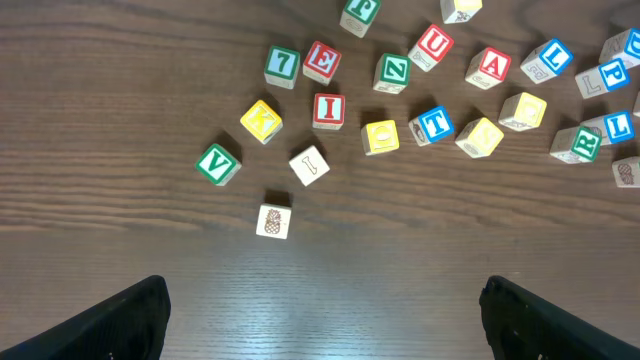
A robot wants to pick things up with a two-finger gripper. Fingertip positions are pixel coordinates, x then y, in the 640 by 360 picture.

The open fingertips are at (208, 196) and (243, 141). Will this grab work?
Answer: Yes

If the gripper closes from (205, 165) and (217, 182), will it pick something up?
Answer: No

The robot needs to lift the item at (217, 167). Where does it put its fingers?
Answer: [[201, 149], [241, 182]]

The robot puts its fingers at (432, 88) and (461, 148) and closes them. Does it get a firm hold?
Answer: No

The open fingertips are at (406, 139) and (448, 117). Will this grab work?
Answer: Yes

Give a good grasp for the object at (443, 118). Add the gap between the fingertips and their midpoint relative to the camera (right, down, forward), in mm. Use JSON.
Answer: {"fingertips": [[421, 99], [441, 153]], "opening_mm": 63, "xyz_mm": [119, -59, 355]}

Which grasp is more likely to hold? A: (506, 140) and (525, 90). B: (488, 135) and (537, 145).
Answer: A

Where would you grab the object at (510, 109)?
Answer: [[504, 92], [527, 136]]

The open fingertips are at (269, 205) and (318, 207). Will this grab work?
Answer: No

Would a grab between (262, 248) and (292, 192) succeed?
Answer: Yes

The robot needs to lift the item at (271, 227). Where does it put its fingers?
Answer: [[250, 216], [299, 221]]

